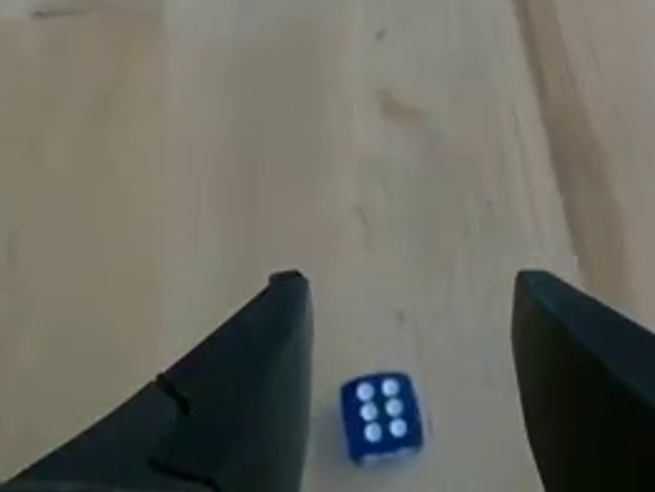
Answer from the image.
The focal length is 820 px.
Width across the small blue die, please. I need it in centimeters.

1.4 centimeters

